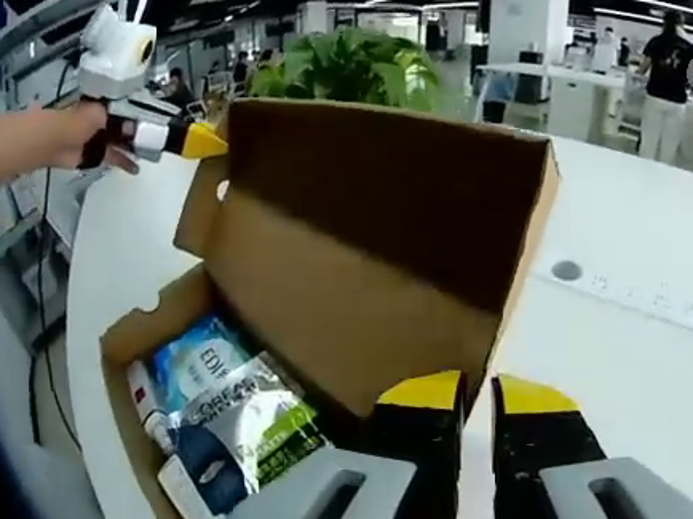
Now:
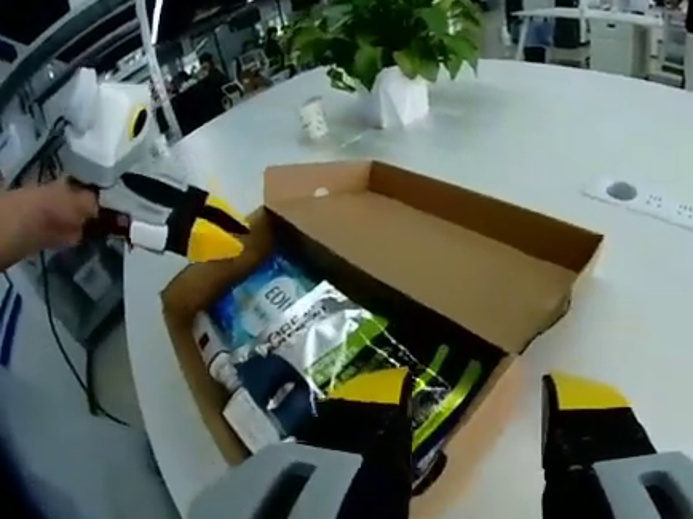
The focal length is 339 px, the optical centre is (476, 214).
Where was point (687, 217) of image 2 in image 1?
[634, 300]
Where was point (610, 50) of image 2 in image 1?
[569, 108]
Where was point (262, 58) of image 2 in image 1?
[229, 81]
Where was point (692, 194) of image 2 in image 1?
[640, 273]
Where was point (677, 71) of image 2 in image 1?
[634, 131]
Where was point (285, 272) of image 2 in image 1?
[220, 334]
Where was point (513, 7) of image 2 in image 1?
[478, 59]
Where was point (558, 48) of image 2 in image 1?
[518, 103]
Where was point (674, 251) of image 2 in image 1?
[618, 337]
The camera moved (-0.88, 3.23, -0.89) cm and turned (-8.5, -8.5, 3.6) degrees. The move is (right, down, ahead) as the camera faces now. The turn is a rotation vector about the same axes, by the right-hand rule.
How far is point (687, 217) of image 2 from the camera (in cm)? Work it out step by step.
Same point in image 1: (634, 300)
Lens distortion: too large to triangulate
Depth ≈ 35.2 cm
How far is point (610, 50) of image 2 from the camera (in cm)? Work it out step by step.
Same point in image 1: (569, 108)
Lens distortion: too large to triangulate
Depth ≈ 264.7 cm
